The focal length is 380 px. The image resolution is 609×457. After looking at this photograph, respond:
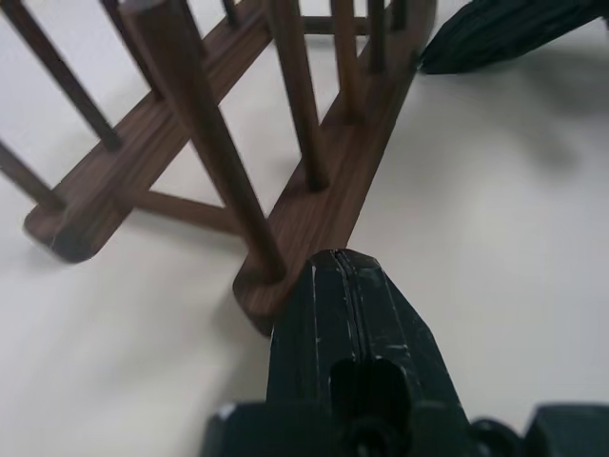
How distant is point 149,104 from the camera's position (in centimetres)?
18.9

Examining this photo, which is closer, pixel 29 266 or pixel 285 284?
pixel 285 284

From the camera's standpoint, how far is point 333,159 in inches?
5.56

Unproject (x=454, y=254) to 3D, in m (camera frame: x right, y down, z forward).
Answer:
(0.048, 0.008, 0.119)

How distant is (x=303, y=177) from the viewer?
0.137 meters

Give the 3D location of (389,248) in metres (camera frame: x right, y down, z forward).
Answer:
(0.028, 0.007, 0.125)

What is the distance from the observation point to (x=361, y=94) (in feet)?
0.488

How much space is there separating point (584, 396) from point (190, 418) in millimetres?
105

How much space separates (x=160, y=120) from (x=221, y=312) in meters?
0.108

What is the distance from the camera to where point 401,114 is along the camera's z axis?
0.167 m

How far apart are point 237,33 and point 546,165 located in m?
0.178

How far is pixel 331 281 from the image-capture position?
0.078m

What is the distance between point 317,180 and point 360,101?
0.044 meters

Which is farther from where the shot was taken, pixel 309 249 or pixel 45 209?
pixel 45 209

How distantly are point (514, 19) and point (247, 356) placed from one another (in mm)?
167

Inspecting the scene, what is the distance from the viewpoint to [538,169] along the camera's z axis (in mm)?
135

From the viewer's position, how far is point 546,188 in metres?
0.129

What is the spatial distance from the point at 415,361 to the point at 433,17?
20.1cm

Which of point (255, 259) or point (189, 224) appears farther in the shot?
point (189, 224)

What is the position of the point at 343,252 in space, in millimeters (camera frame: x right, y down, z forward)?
(9, 6, 91)

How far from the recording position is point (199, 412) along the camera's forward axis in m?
0.107
